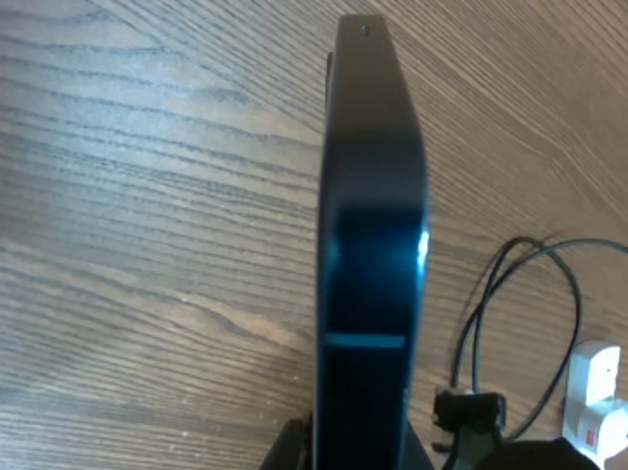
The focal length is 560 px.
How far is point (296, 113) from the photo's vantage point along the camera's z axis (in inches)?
13.76

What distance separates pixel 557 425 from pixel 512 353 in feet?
0.472

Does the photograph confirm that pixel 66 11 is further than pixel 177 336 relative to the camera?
No

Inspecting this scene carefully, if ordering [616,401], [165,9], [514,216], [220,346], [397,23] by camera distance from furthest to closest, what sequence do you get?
[616,401] > [514,216] > [397,23] > [220,346] > [165,9]

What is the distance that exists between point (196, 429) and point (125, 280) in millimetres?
110

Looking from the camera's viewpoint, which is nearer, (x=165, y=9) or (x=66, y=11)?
(x=66, y=11)

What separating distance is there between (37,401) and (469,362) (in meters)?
0.346

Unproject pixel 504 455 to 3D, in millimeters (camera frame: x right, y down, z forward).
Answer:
(90, 104, 260)

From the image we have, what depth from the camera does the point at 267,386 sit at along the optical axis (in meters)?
0.376

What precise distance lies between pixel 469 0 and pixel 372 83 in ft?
1.266

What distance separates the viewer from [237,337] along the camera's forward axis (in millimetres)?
356

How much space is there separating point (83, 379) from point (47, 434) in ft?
0.113

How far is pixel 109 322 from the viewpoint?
30.9cm

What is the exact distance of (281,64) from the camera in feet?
1.107

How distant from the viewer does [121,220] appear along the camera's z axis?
0.992 ft

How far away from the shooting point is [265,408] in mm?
378

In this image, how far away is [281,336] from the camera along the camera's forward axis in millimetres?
374

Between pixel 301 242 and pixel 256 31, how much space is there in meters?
0.131

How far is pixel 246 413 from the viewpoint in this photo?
37.1 centimetres

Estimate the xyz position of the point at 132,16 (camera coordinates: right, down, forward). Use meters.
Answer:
(-0.091, -0.110, 0.287)

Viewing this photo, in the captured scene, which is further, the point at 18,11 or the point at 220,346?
the point at 220,346

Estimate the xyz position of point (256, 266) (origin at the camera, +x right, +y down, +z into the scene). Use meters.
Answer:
(-0.036, 0.020, 0.354)

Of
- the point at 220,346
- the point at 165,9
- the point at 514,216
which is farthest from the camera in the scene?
the point at 514,216
